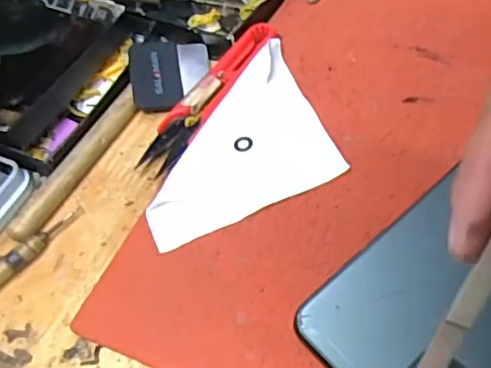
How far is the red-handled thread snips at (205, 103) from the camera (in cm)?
29.3
